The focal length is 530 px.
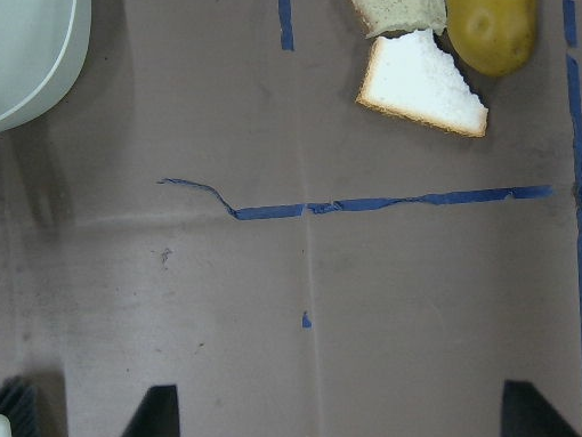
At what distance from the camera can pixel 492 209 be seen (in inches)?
17.59

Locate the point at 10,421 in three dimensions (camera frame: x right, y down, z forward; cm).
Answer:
(-23.1, 16.8, 44.4)

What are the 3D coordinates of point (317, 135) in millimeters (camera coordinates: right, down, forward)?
(23, -70, 445)

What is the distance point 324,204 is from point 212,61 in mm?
153

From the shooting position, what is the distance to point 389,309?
455 millimetres

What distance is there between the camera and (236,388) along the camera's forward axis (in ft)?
1.52

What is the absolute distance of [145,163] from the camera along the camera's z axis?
450 mm

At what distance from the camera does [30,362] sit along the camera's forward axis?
46.5 centimetres

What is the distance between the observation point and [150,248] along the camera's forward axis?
45.5 centimetres

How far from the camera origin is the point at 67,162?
45.1 centimetres

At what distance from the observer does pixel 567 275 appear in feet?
1.48

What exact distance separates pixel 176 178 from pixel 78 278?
12.1cm

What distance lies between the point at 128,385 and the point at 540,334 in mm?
357

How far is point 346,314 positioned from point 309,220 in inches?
3.39

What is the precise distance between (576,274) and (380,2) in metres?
0.28

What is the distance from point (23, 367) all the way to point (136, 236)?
15.2 cm

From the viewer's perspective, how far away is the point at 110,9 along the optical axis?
1.444 feet

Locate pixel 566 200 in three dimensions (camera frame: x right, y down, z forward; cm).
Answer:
(23.3, -1.5, 44.5)
